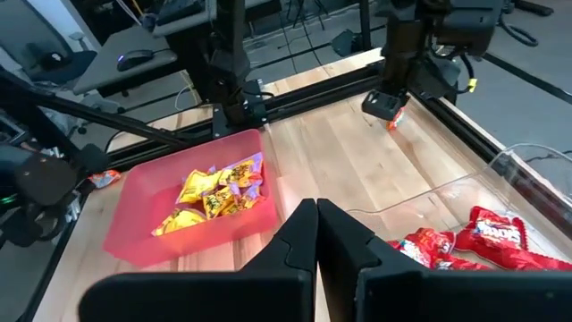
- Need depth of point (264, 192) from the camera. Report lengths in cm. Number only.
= 48.8
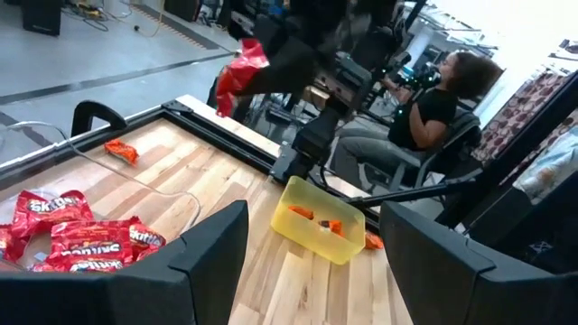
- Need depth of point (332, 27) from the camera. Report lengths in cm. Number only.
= 29.1
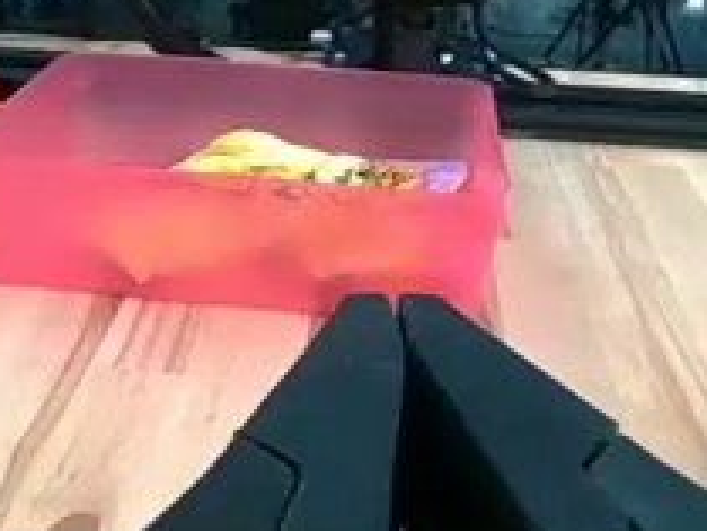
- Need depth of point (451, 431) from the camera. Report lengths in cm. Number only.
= 8.1
